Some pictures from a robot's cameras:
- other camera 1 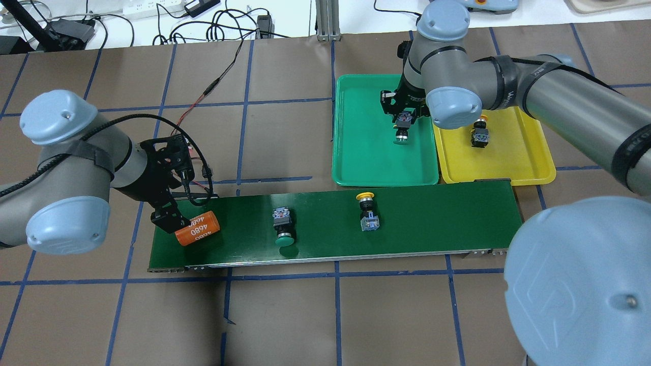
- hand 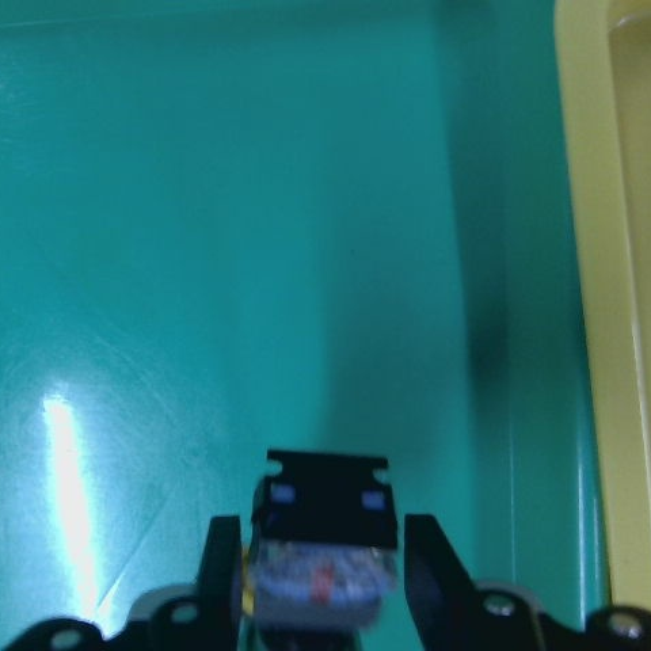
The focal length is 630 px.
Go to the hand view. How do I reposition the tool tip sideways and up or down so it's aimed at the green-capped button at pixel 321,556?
left by 0.2 cm, up by 1.2 cm
